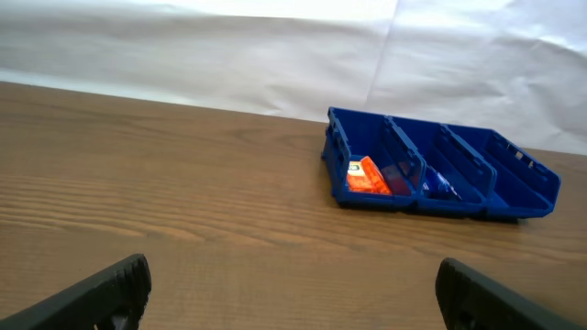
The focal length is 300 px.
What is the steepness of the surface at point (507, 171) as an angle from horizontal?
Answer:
86 deg
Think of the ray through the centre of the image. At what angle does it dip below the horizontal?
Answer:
32 deg
